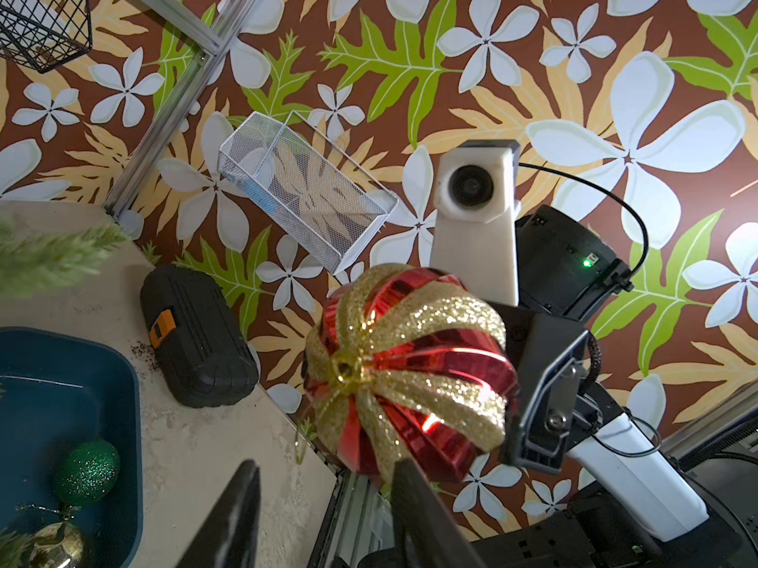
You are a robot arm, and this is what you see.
How far sideways must you move the gripper to be aligned with the red ornament at pixel column 409, row 369? Tell me briefly.
24 millimetres right.
How far left/right must the TCP travel to sit in line with the green ornament at pixel column 87, row 472? Tell me briefly.
Looks like 236 millimetres left.
which way in the cam pic up or down so the jaws face the red ornament at pixel column 409, row 369
Tell me briefly.
The answer is up.
What's the depth of the red ornament at pixel column 409, row 369 in this frame? Tell me briefly.
Looks like 106 millimetres.
By how much should the gripper move forward to bring its tips level with the green ornament at pixel column 87, row 472? Tell me briefly.
About 177 millimetres along the axis.
